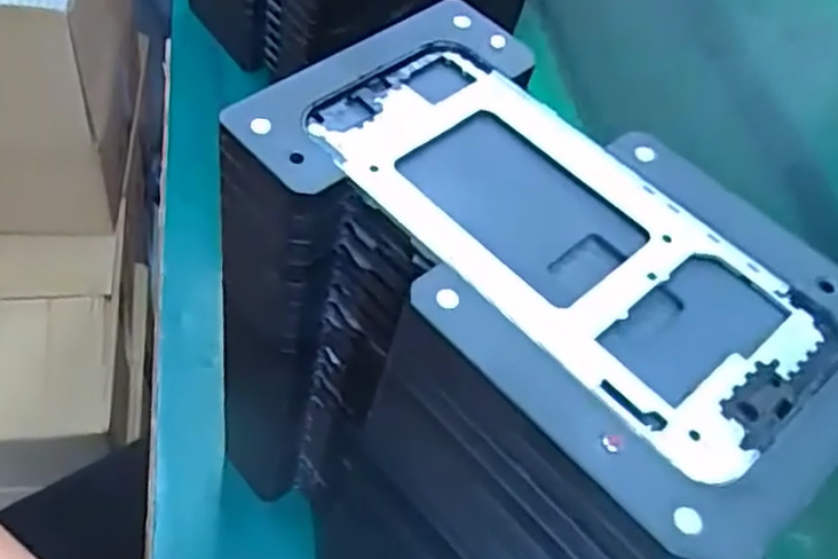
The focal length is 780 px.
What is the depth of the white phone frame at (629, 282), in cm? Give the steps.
Edges: (341, 100), (755, 464)
Actual size ≈ 16.6 cm
Size in pixels = sqrt((755 - 341)^2 + (464 - 100)^2) = 551 px
Depth = focal length * actual size / size in pixels = 780 * 16.6 / 551 = 23.5 cm
